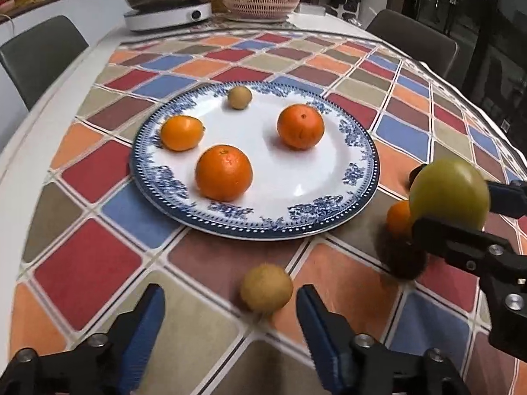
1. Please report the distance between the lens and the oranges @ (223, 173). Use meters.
~0.168 m
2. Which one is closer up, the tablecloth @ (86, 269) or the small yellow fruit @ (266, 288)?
The small yellow fruit
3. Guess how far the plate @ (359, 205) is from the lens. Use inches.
~6.7 in
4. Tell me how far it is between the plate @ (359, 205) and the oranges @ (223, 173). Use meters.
~0.096 m
